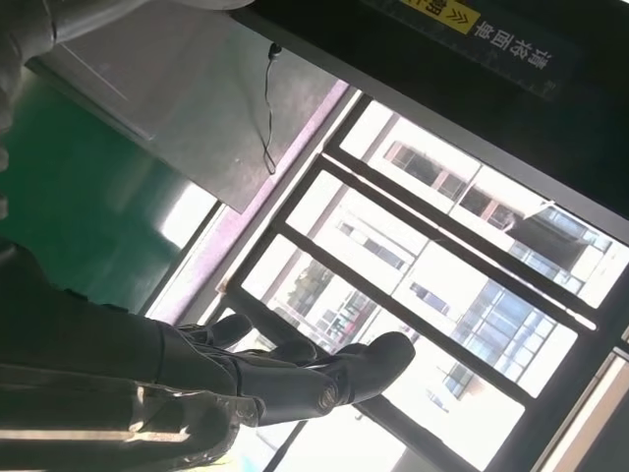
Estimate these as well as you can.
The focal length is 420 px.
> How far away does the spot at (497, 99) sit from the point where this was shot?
Somewhere near 34.9 centimetres.
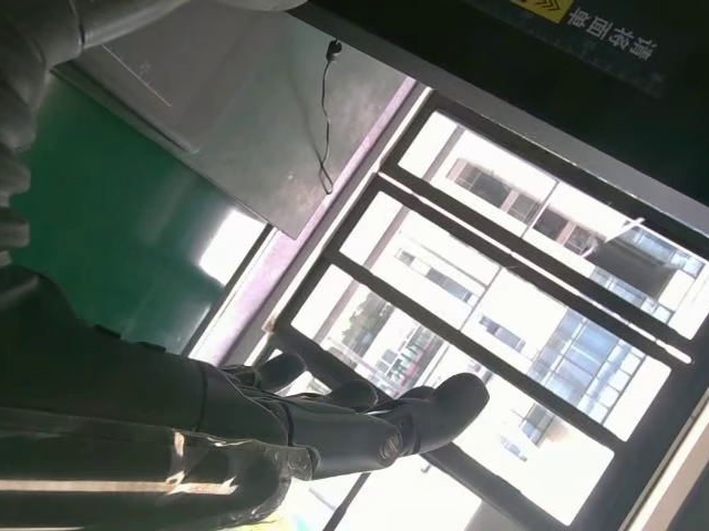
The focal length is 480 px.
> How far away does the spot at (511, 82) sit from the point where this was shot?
Somewhere near 35.8 centimetres.
